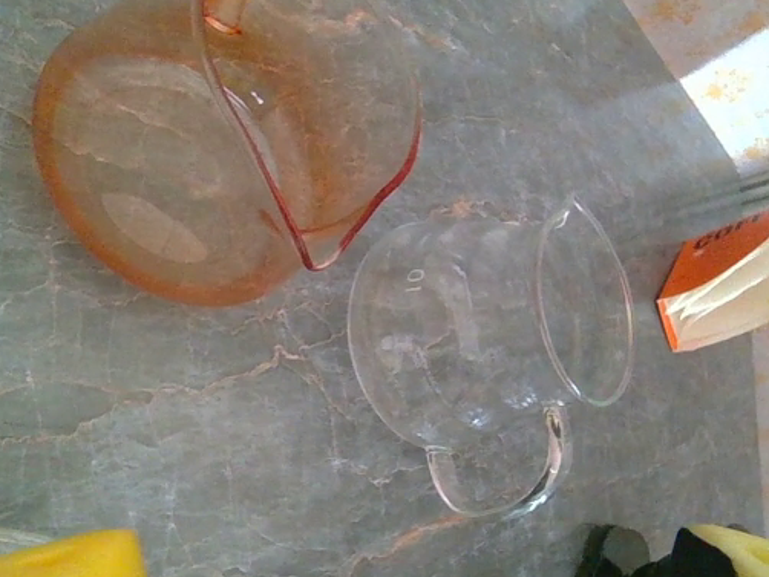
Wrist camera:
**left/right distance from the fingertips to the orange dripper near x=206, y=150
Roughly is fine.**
Left by 8 centimetres

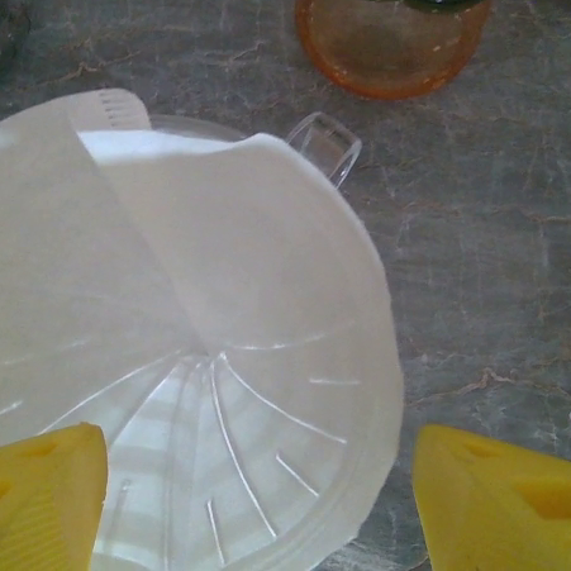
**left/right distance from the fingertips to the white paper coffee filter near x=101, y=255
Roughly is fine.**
Left by 4 centimetres

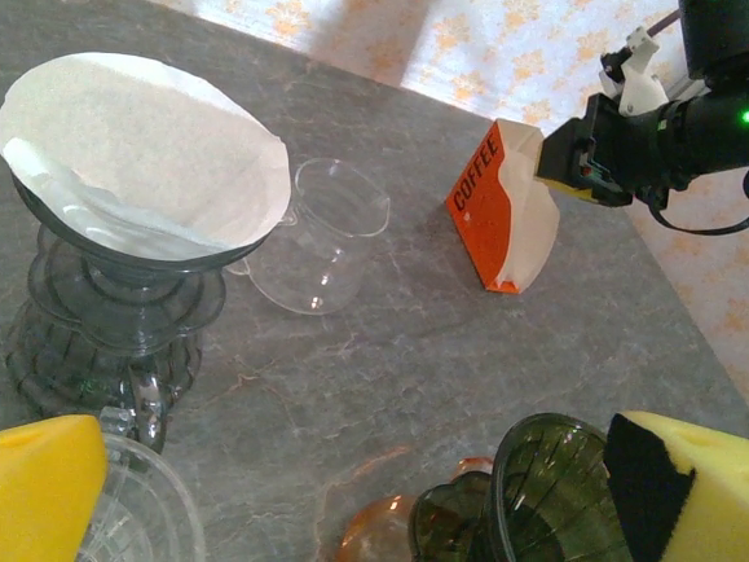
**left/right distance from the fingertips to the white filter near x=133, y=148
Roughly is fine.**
Left by 10 centimetres

